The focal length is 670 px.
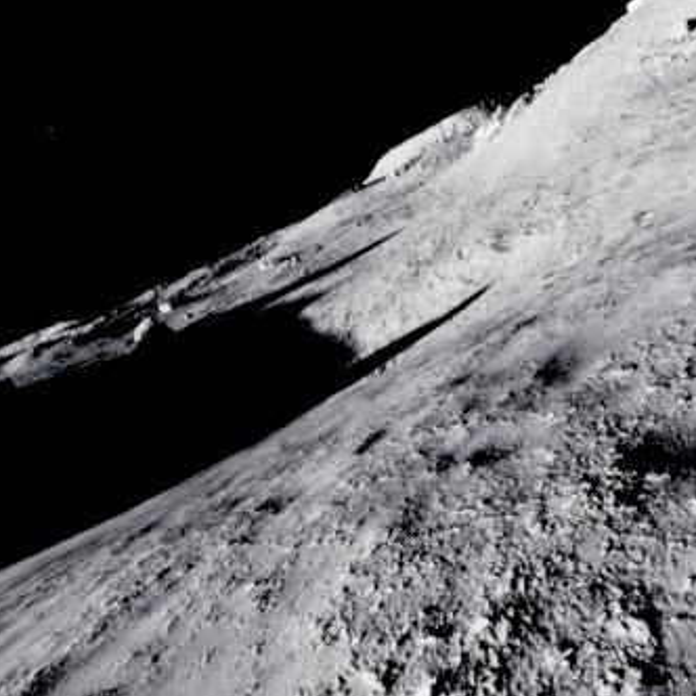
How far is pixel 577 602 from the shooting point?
2.37 meters

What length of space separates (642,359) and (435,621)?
2384mm

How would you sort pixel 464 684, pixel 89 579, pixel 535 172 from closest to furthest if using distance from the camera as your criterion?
pixel 464 684, pixel 89 579, pixel 535 172

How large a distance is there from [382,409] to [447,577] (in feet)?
17.4

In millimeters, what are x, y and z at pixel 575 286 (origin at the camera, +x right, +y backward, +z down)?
(3366, -9620, -944)

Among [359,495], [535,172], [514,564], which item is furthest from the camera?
[535,172]

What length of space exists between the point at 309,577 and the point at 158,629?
119 centimetres

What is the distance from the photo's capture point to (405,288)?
45031 millimetres

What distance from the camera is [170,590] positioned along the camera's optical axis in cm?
526

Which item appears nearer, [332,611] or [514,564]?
[514,564]

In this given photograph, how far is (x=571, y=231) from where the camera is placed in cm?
2818

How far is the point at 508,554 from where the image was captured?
2.92 metres

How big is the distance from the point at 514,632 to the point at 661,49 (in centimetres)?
6365

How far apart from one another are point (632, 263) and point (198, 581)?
6036mm

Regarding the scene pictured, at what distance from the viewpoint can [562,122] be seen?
61.4m

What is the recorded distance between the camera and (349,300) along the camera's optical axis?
173ft

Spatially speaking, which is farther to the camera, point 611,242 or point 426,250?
point 426,250

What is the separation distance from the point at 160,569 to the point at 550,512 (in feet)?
13.7

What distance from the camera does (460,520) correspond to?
3.52m

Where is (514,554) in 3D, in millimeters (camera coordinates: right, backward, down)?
(696, -2895, 814)

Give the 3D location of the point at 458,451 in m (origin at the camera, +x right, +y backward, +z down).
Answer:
(0.75, -4.61, 0.65)

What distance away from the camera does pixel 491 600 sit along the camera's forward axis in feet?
8.83

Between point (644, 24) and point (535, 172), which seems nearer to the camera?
point (535, 172)
